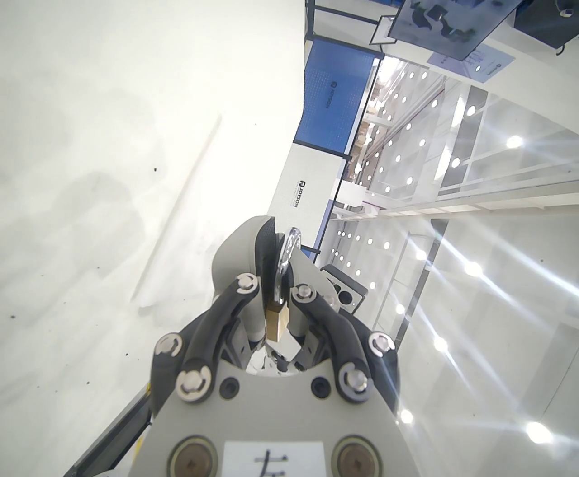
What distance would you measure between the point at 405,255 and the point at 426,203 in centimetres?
169.8

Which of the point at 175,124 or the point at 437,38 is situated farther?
the point at 437,38

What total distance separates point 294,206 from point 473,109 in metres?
5.875

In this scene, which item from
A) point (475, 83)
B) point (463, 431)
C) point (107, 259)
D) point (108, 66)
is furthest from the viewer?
point (463, 431)

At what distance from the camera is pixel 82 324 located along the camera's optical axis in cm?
13.8

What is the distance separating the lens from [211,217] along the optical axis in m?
0.279

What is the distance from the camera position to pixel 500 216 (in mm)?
4578

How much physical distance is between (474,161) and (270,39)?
6.863 metres

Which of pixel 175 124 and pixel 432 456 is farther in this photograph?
pixel 432 456

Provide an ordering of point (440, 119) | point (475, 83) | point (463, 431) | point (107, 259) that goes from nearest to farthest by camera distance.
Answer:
point (107, 259) < point (475, 83) < point (463, 431) < point (440, 119)

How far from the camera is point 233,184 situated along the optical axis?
31.3cm

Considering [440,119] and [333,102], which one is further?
[440,119]

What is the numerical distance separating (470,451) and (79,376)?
7282 millimetres

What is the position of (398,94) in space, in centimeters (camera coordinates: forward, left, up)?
(672.1, -378.0, 465.7)

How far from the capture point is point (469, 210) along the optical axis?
5.275 metres

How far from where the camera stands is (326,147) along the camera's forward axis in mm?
2911

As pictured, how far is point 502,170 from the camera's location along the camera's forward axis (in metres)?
4.402

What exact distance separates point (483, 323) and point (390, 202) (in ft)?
13.963

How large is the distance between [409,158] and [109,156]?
8.165 m

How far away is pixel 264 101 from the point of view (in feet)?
1.038

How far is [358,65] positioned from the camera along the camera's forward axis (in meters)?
2.713

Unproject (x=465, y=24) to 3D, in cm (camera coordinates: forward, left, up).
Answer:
(155.2, -152.8, 178.0)

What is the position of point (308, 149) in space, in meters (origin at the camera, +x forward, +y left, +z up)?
(2.915, -0.362, 1.201)
